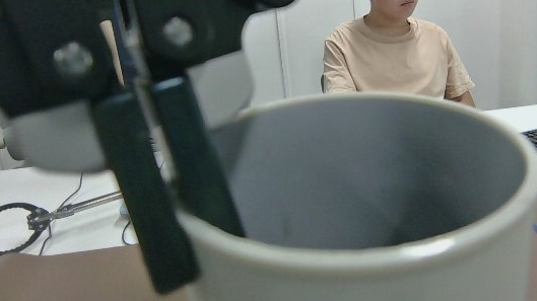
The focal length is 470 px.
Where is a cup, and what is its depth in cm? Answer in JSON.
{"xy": [386, 204], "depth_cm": 15.0}
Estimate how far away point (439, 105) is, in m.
0.133
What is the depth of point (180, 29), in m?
0.079
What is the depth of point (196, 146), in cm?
8.8
